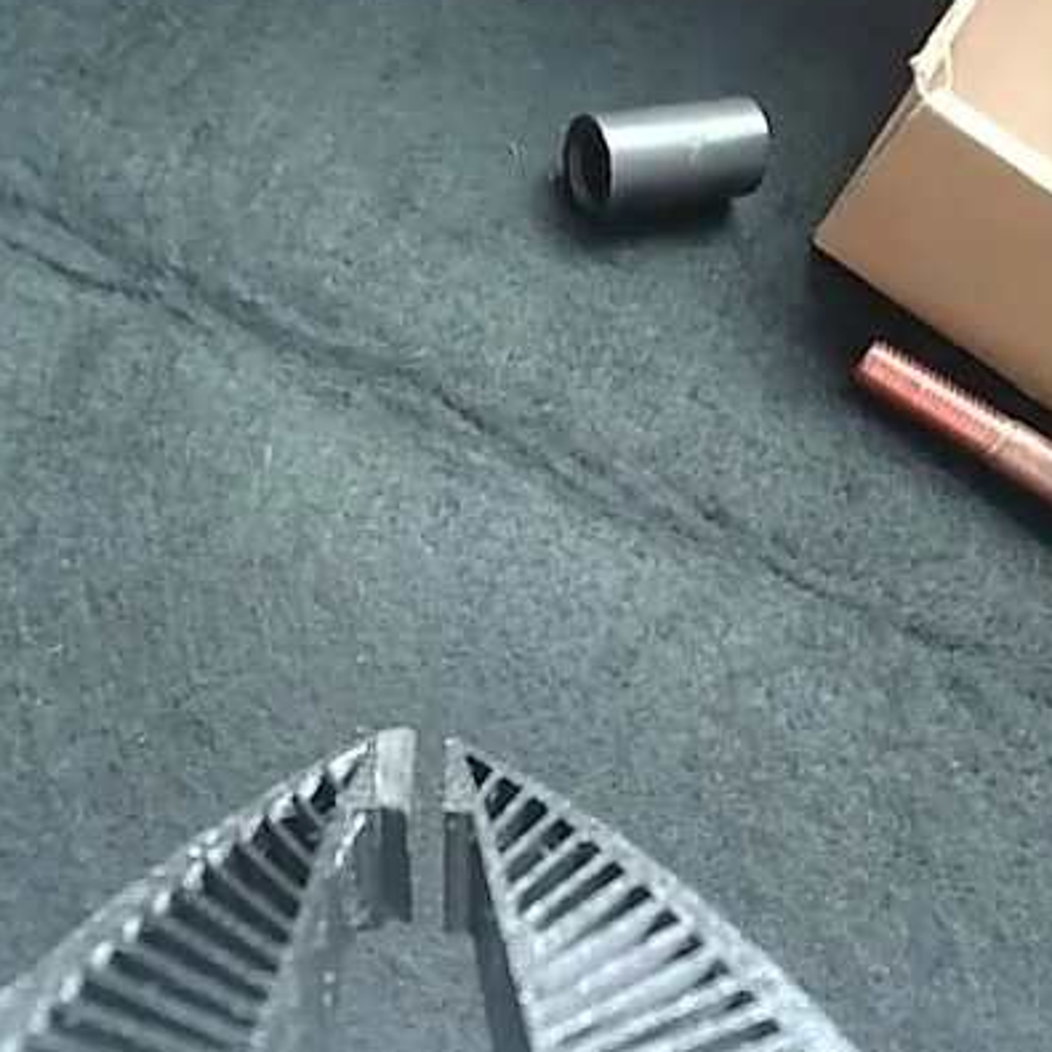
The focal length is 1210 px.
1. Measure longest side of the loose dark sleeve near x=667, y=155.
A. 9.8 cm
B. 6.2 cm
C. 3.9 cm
C
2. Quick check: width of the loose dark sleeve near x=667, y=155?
1.9 cm.
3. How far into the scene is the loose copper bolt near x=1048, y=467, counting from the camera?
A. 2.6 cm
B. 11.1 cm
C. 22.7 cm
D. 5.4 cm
C
